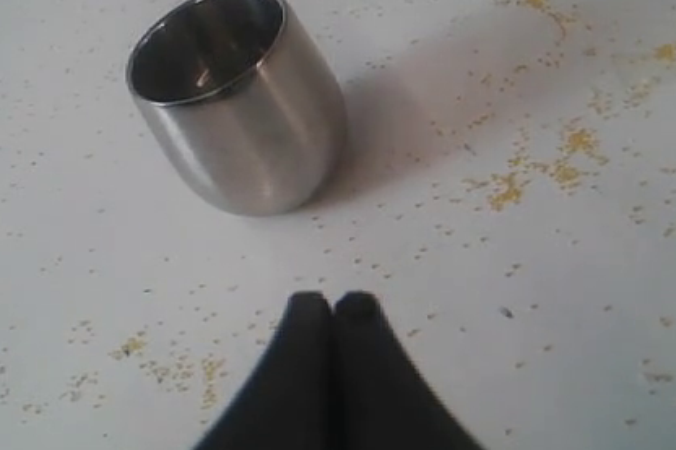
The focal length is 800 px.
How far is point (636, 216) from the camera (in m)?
0.27
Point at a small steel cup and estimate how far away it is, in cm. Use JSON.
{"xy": [238, 101], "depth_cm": 27.9}
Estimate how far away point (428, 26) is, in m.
0.38
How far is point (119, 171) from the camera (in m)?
0.39
